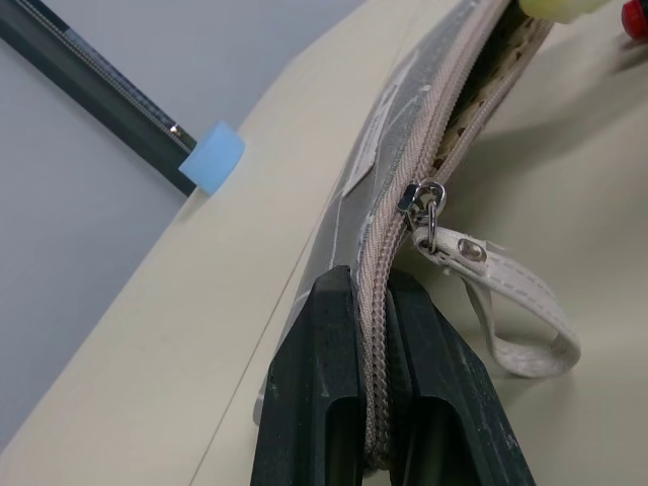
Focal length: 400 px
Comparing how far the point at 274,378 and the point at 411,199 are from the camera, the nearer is the point at 274,378.
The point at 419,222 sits 3.2in from the camera.
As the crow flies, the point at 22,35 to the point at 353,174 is 32.9in.
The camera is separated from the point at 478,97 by 4.1in.
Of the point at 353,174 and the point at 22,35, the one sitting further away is the point at 22,35.
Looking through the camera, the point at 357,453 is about 2.4in away.
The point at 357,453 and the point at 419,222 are 1.7in apart.
